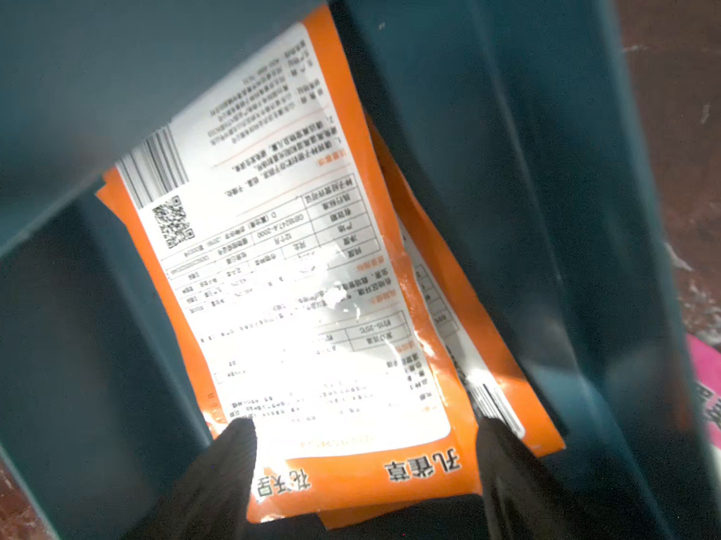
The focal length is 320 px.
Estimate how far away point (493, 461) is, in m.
0.086
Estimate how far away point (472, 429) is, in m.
0.127
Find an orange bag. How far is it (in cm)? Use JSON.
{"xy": [249, 195], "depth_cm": 12.1}
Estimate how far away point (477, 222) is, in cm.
11.5
